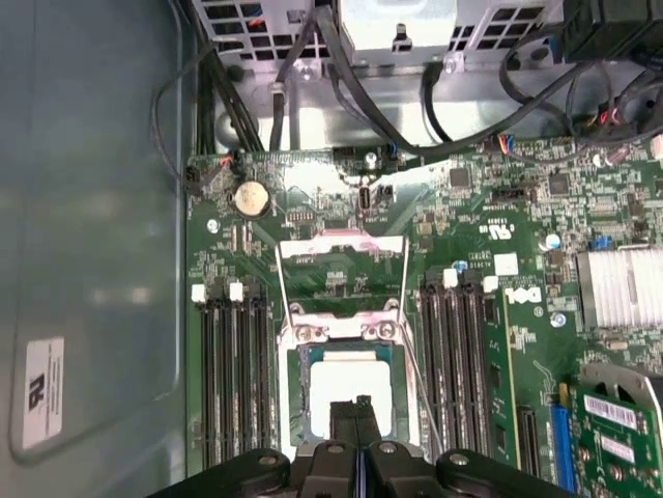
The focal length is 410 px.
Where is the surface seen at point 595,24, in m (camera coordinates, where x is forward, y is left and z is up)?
(0.176, -0.115, 0.099)

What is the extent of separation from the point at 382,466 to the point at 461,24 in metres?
0.236

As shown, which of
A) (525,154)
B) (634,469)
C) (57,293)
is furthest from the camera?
(525,154)

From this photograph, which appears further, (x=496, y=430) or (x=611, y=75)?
(x=611, y=75)

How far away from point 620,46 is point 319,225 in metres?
0.170

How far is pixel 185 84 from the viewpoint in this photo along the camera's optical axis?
255mm

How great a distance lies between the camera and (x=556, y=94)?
24.8 centimetres

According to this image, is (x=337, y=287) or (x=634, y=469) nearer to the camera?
(x=634, y=469)

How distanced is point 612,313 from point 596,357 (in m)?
0.026

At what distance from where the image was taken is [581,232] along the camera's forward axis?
0.778ft

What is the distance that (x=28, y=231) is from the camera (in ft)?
0.395

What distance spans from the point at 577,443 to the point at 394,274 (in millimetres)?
126

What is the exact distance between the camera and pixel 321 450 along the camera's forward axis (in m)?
0.108

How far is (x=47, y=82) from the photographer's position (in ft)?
0.435

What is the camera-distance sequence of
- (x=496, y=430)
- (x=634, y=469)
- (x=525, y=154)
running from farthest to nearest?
(x=525, y=154), (x=496, y=430), (x=634, y=469)

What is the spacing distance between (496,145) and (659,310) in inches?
4.98

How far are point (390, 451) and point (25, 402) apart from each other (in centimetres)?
10.4

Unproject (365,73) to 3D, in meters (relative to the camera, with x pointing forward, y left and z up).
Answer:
(0.268, -0.023, 0.118)

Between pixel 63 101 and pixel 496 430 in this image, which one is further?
pixel 496 430

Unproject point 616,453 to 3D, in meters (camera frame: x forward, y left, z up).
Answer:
(0.176, -0.125, -0.087)

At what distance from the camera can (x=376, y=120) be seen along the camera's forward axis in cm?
20.3

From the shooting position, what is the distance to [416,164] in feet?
0.802

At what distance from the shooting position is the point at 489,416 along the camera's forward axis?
0.220m
